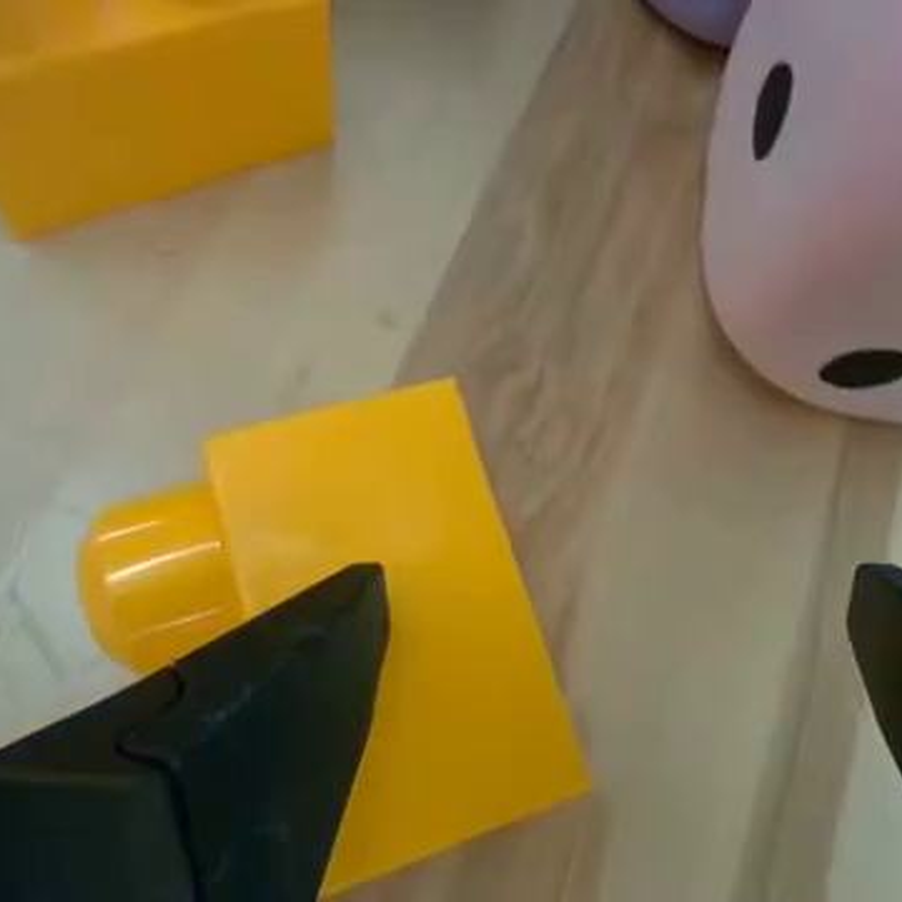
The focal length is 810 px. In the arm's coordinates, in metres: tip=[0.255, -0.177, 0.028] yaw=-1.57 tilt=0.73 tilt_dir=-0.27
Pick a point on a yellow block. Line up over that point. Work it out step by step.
Yellow block: pixel (432, 632)
Spot straight below the gripper: (561, 638)
Gap right in the picture ≈ -0.026 m
Gap up in the picture ≈ -0.004 m
Picture right, in the arm's axes = (cos(yaw), sin(yaw)) = (cos(-1.57), sin(-1.57)) = (0.001, -1.000)
Picture up, in the arm's axes = (-sin(yaw), cos(yaw)) = (1.000, 0.001)
Move = gap right · picture right + gap up · picture up = -0.026 · (0.001, -1.000) + (-0.004) · (1.000, 0.001) = (-0.004, 0.026) m
Goal = tip + move = (0.255, -0.177) + (-0.004, 0.026) = (0.251, -0.151) m
Distance to move = √((-0.004)² + 0.026²) = 0.026 m
Already lined up (within 0.02 m)? 0.026 ≥ 0.02, so no
